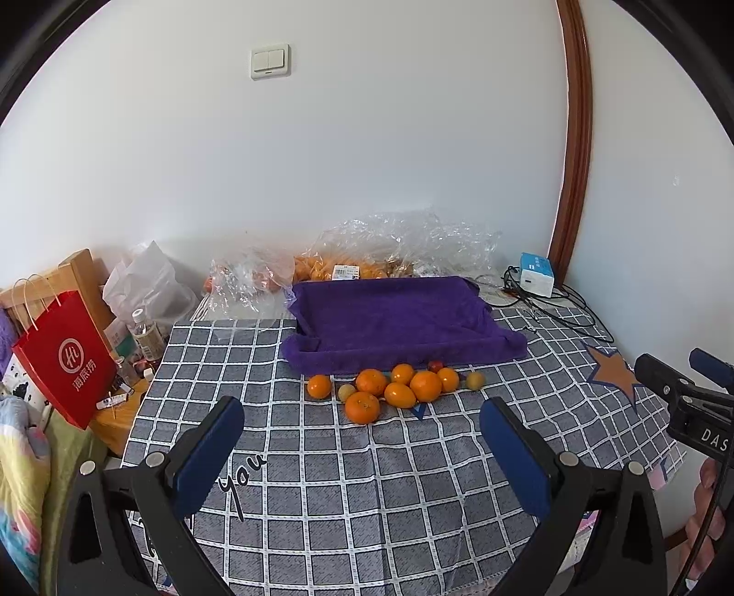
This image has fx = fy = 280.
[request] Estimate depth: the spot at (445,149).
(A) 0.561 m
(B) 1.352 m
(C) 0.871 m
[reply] (A) 0.561 m
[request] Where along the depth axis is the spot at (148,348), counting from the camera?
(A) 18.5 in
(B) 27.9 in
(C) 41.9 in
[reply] (A) 18.5 in
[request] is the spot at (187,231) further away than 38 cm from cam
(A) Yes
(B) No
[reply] (A) Yes
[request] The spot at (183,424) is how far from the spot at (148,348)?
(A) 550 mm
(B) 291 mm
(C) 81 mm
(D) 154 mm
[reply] (B) 291 mm
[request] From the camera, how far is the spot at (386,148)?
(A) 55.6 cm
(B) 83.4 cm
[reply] (A) 55.6 cm
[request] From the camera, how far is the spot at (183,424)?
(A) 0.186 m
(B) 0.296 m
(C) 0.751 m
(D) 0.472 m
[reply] (B) 0.296 m
